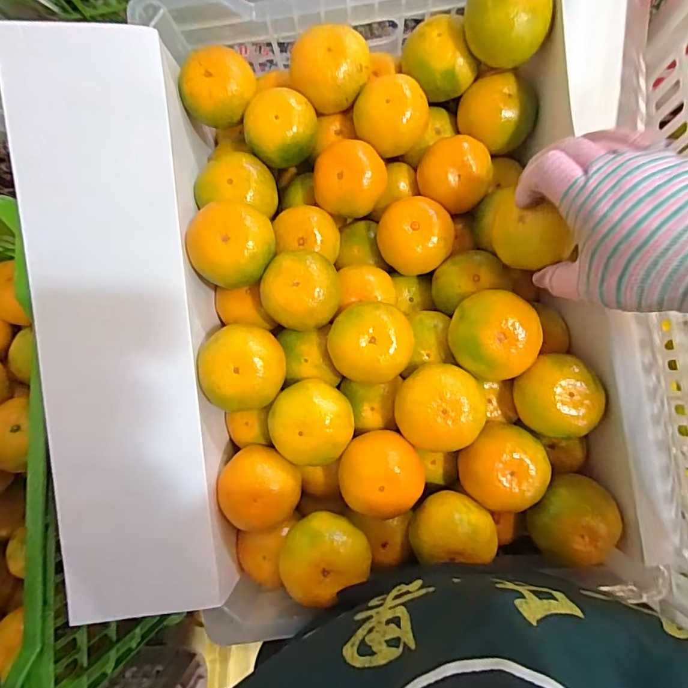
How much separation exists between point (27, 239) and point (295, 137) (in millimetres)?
225

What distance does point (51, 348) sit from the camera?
0.332 meters

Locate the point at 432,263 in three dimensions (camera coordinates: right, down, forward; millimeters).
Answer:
(77, -70, 375)

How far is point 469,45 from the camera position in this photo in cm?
35.7

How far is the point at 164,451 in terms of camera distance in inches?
13.51

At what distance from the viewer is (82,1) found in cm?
52.6

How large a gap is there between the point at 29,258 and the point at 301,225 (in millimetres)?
211

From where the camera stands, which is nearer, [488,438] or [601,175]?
[601,175]

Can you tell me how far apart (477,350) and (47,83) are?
387mm

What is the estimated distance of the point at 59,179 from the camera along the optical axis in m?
0.347

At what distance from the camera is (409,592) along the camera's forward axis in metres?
0.233

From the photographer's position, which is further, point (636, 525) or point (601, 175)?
point (636, 525)

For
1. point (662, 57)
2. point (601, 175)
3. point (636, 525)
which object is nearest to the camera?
point (601, 175)

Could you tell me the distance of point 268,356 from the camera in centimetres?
34.2

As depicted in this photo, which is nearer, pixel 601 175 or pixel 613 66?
pixel 601 175

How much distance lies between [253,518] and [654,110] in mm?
495

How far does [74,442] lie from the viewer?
1.114ft

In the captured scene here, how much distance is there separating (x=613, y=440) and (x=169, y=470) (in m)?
0.348

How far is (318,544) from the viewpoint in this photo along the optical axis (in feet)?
1.057

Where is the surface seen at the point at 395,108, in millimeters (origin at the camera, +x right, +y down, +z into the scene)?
(44, -197, 363)

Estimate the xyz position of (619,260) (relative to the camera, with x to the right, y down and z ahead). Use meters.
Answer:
(0.160, -0.048, 0.251)

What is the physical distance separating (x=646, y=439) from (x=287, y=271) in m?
0.301

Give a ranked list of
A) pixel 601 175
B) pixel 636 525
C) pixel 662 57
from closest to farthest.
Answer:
pixel 601 175 < pixel 636 525 < pixel 662 57
